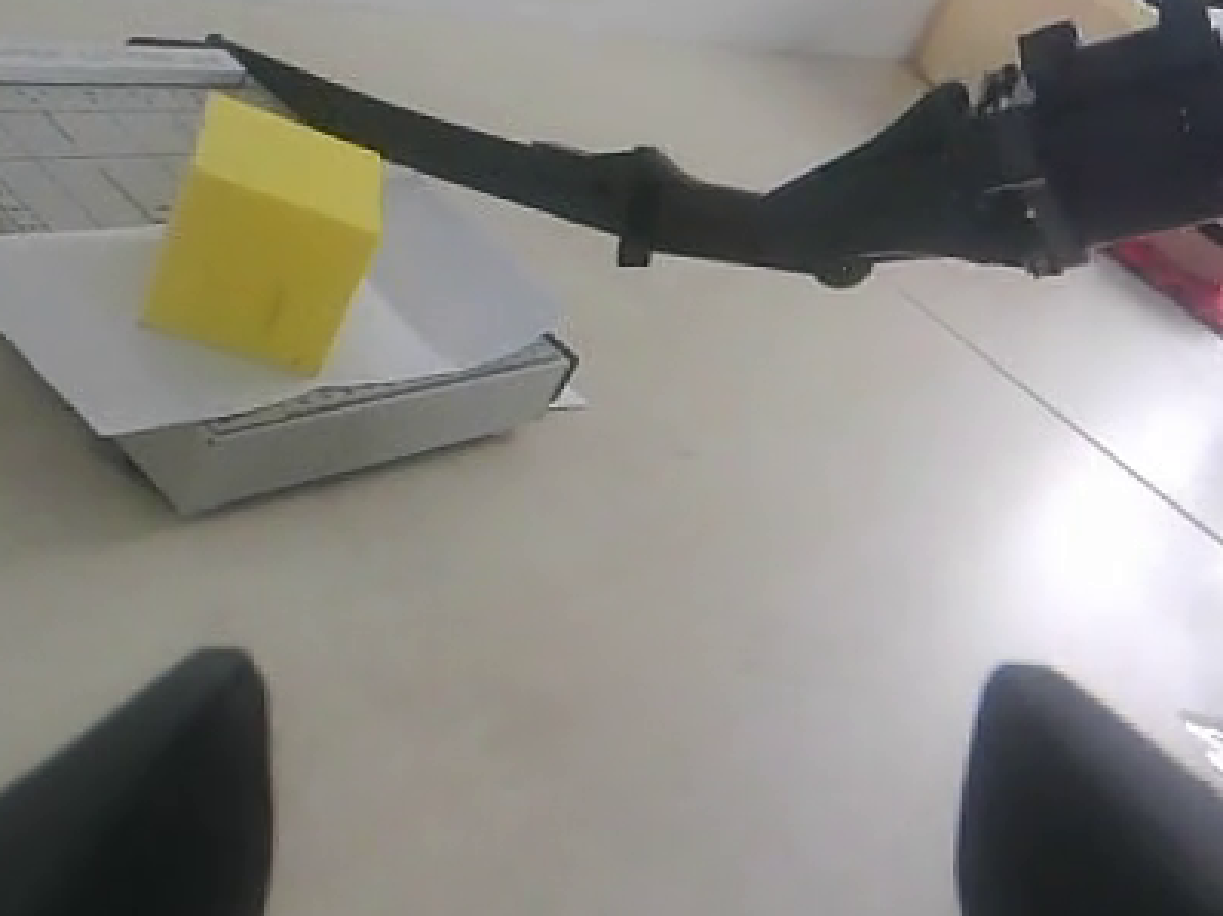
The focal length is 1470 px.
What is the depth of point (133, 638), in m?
0.425
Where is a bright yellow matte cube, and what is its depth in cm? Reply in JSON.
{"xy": [274, 225], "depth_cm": 46.6}
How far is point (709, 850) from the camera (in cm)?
46.0
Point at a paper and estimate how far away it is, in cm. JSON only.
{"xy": [445, 304], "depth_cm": 57.3}
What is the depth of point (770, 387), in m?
0.739
